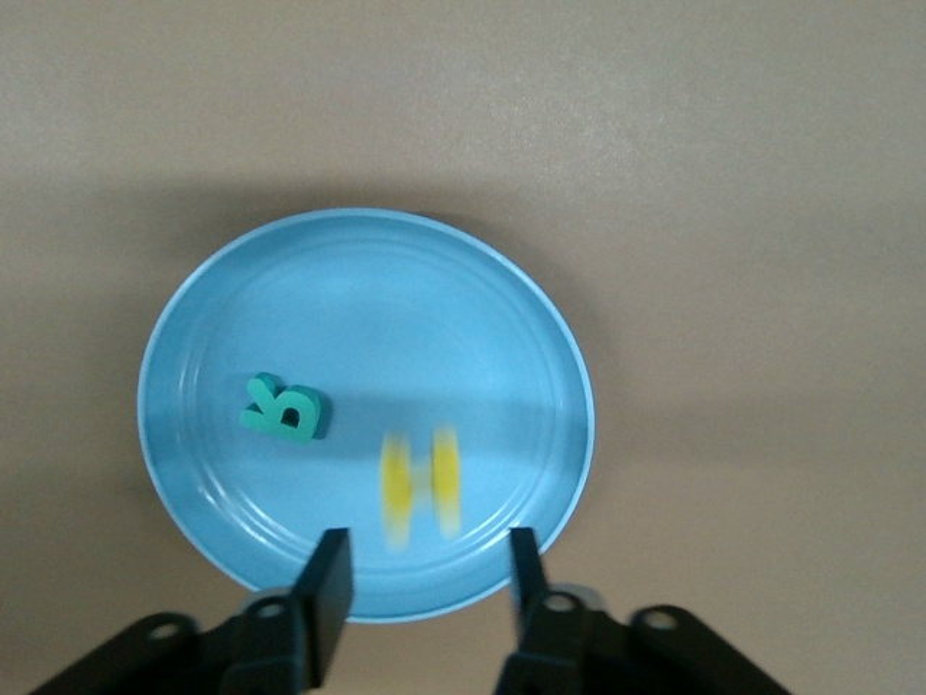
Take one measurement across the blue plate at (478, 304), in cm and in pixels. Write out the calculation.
Physical span ~ 19.5 cm
Edge pixels: (148, 344), (586, 482)
Span in pixels = sqrt((586 - 148)**2 + (482 - 344)**2) = 459 px
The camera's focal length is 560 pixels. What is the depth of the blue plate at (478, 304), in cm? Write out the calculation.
Depth = focal length * physical span / span in pixels = 560 * 19.5 / 459 = 23.8 cm
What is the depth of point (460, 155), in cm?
23.3
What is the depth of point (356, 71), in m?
0.223
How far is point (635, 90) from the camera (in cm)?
22.7
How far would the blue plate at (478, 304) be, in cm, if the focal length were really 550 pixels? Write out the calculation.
Depth = focal length * physical span / span in pixels = 550 * 19.5 / 459 = 23.4 cm
